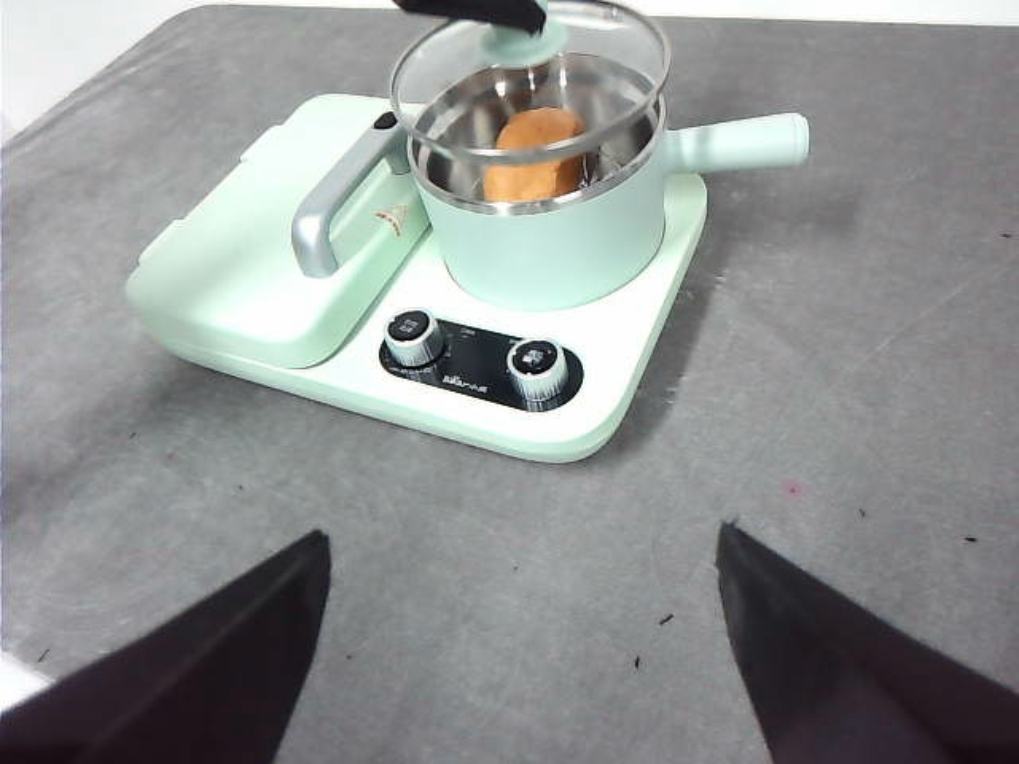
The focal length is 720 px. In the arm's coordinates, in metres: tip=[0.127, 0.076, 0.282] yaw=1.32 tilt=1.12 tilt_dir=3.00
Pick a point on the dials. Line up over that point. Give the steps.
Dials: pixel (480, 355)
Where the gripper would land: below the image
Error right in the image ≈ -0.071 m
Error up in the image ≈ 0.244 m
Image right, in the arm's axes = (cos(yaw), sin(yaw)) = (cos(1.32), sin(1.32)) = (0.248, 0.969)
Image up, in the arm's axes = (-sin(yaw), cos(yaw)) = (-0.969, 0.248)
Move = error right × image right + error up × image up = -0.071 × (0.248, 0.969) + 0.244 × (-0.969, 0.248) = (-0.254, -0.008) m
New position = tip + move = (0.127, 0.076) + (-0.254, -0.008) = (-0.127, 0.068) m
Distance to move = √((-0.254)² + (-0.008)²) = 0.254 m
Lined up to begin with (within 0.02 m)? 0.254 ≥ 0.02, so no
